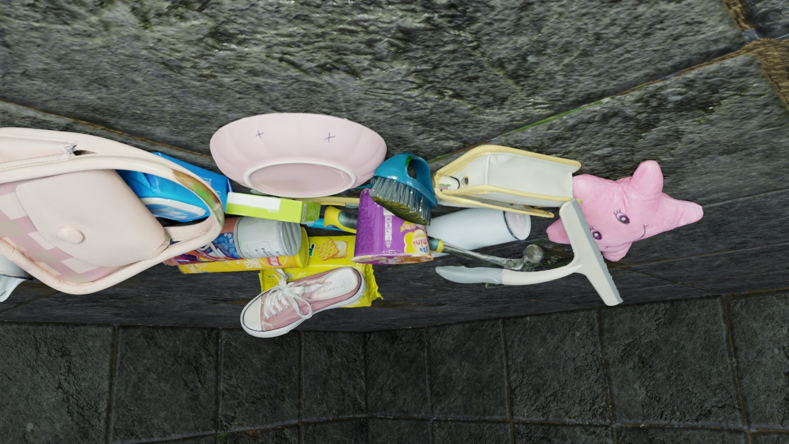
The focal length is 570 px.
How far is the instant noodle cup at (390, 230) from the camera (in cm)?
76.9
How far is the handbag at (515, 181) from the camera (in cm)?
73.3
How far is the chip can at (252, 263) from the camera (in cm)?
96.4
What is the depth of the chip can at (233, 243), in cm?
88.0
